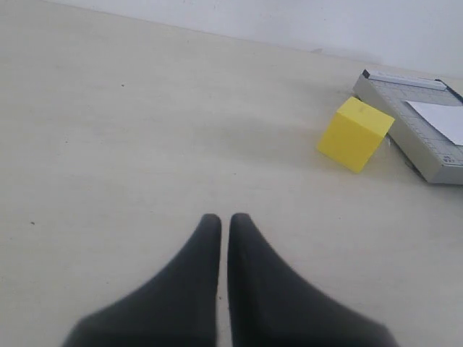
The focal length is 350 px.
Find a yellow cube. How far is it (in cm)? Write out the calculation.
Position in the image: (354, 134)
Endpoints: (338, 162), (371, 106)
Span in pixels = sqrt((371 - 338)**2 + (162 - 106)**2) = 65 px
Actual span ~ 8.1 cm
Distance = focal length * actual span / span in pixels = 350 * 8.1 / 65 = 43.6 cm
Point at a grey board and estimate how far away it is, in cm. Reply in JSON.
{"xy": [427, 161], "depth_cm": 45.8}
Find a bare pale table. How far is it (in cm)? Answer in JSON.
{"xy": [109, 181], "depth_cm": 32.9}
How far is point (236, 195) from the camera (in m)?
0.354
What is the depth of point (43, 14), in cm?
55.8
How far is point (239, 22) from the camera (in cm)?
64.9
